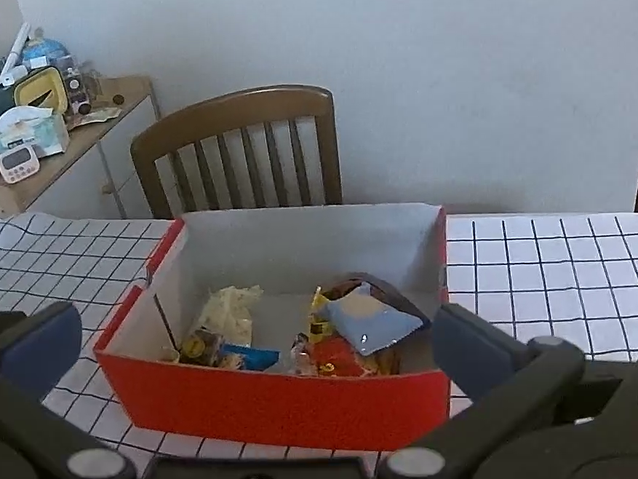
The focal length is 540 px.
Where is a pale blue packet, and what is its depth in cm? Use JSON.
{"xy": [369, 321], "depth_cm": 43.2}
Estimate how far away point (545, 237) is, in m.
0.584
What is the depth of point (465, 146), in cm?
129.4
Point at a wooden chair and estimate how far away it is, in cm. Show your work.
Location: (241, 152)
Endpoints: (131, 158), (338, 142)
Apparent size = √((338 − 131)² + (158 − 142)²) = 208 px
Real size ≈ 45.6 cm
Distance from the camera = focal length × real size ÷ apparent size = 540 × 45.6 ÷ 208 = 118.4 cm
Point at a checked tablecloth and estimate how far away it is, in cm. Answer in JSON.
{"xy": [561, 268], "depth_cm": 53.0}
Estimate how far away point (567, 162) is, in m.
1.243
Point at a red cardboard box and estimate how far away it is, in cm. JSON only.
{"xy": [285, 403], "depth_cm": 37.6}
